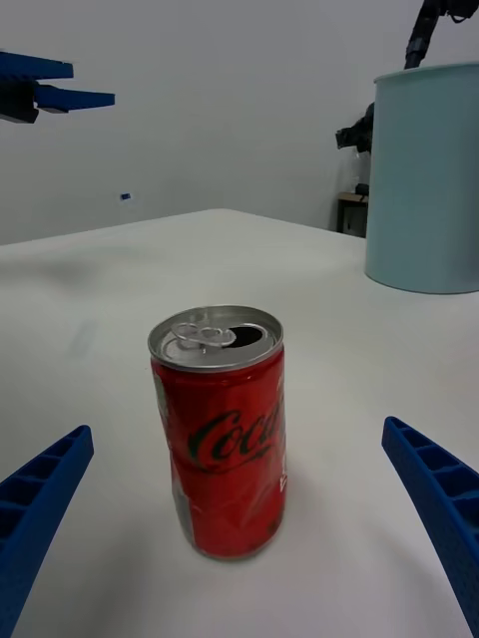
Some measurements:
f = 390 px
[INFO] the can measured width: 5.0 cm
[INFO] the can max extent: 11.1 cm
